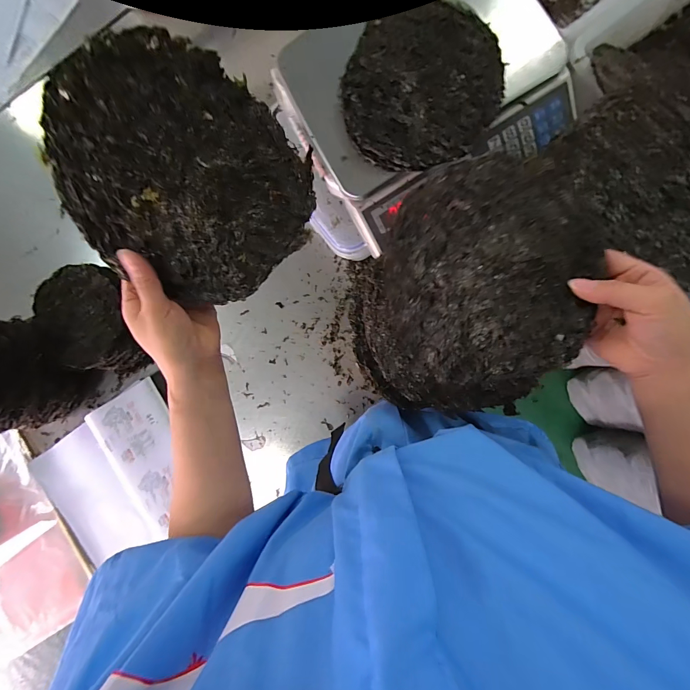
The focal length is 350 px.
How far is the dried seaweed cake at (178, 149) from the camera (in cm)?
28.5
